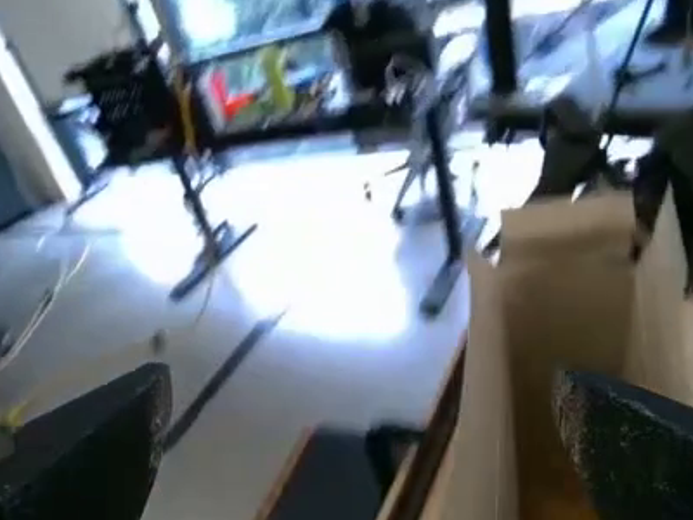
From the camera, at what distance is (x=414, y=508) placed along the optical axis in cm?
48.4

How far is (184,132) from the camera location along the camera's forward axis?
2.109 metres

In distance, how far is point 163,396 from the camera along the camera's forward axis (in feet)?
0.326

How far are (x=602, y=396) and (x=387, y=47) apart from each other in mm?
2158

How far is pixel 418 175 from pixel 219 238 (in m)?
1.190

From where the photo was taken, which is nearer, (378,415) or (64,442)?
(64,442)

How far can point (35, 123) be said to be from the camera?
147.11 inches

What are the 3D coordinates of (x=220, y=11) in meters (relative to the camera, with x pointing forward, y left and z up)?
(3.138, 0.705, 1.383)

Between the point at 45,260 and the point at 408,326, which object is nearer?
the point at 408,326

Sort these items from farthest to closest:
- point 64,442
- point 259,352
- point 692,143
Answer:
point 259,352 > point 692,143 > point 64,442

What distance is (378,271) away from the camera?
2.571 m

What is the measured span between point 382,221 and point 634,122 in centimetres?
217.8

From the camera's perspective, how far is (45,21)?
3.261 meters

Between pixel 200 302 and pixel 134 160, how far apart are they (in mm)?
779

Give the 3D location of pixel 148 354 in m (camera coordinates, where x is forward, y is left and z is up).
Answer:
(2.444, 0.892, -0.425)

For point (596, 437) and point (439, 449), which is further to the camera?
point (439, 449)

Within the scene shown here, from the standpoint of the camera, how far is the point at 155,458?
9.6 centimetres

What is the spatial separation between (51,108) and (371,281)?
253.4 cm

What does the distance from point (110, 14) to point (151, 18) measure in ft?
0.757

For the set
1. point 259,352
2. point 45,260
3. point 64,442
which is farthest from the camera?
point 45,260

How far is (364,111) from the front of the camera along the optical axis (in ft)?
6.585

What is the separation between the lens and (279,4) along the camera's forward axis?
3.051 meters

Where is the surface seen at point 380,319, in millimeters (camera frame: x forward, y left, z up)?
(2267, -132, -243)
